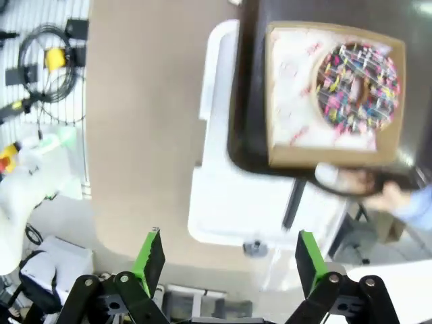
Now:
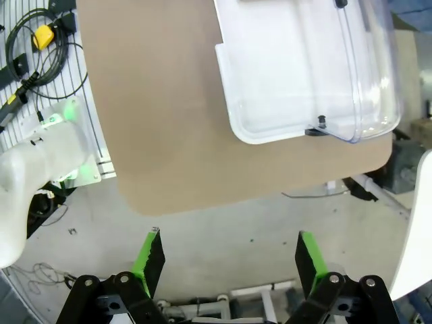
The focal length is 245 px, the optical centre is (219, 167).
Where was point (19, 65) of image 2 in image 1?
[29, 73]
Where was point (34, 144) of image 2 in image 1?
[31, 174]
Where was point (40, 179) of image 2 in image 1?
[34, 204]
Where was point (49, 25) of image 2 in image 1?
[63, 50]
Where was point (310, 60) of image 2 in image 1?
[269, 194]
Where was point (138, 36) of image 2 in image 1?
[133, 128]
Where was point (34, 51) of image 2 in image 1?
[44, 67]
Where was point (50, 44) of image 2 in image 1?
[60, 68]
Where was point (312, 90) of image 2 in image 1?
[260, 215]
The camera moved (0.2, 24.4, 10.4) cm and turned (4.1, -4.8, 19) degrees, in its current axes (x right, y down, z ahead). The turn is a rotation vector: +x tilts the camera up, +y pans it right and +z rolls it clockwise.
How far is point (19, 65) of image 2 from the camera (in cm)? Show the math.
Same point in image 1: (29, 73)
Lens distortion: too large to triangulate
Depth ≈ 48.1 cm
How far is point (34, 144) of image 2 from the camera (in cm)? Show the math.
Same point in image 1: (31, 174)
Lens distortion: too large to triangulate
Depth ≈ 40.7 cm
